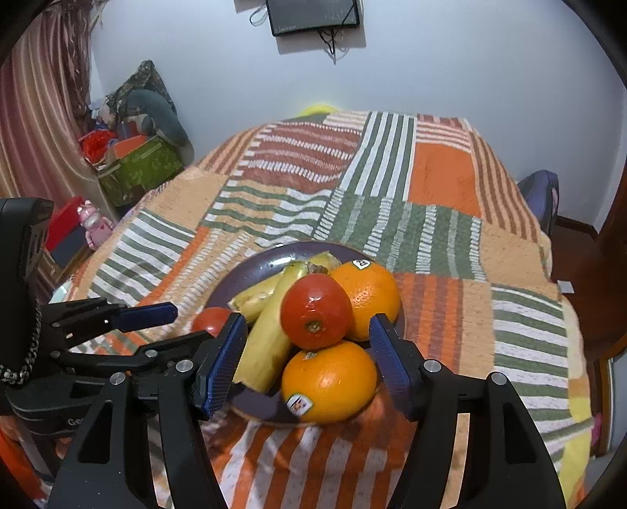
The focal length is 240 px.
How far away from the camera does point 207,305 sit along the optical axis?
0.235 m

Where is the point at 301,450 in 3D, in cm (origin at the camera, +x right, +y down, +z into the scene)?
(-0.3, 12.8, 12.5)

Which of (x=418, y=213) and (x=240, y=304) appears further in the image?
(x=418, y=213)

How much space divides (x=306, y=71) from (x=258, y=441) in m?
1.274

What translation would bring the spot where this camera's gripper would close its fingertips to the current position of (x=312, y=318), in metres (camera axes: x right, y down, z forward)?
(0.002, -0.003, 0.005)

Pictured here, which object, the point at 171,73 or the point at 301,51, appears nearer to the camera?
the point at 301,51

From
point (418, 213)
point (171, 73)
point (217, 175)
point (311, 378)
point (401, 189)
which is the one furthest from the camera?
point (171, 73)

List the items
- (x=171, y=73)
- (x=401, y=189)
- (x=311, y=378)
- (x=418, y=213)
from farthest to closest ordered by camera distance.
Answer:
1. (x=171, y=73)
2. (x=401, y=189)
3. (x=418, y=213)
4. (x=311, y=378)

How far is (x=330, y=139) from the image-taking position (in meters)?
0.417

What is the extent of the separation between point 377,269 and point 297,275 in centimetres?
6.1

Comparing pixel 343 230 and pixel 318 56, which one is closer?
pixel 343 230

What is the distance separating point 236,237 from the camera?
31.5cm

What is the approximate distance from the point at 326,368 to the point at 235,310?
0.359 feet

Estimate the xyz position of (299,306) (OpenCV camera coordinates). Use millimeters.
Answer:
(-4, 27, 139)

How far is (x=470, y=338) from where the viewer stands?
6.65 inches

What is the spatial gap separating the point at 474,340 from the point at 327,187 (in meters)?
0.279

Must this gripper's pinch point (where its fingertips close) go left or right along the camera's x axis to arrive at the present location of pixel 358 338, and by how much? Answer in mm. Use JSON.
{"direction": "right", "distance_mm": 38}

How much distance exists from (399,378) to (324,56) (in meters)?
1.227

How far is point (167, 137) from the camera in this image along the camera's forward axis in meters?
1.169

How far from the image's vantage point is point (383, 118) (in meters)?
0.438

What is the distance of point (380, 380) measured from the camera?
0.515 feet

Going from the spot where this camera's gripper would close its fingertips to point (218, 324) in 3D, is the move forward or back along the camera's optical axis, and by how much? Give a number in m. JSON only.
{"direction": "forward", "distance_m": 0.051}

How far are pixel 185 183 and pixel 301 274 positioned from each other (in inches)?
13.29

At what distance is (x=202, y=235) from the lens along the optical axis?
0.347m

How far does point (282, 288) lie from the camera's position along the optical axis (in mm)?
181

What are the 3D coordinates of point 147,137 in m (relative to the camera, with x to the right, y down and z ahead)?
(-0.967, -0.744, 1.101)

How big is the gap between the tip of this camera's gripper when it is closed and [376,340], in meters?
0.040
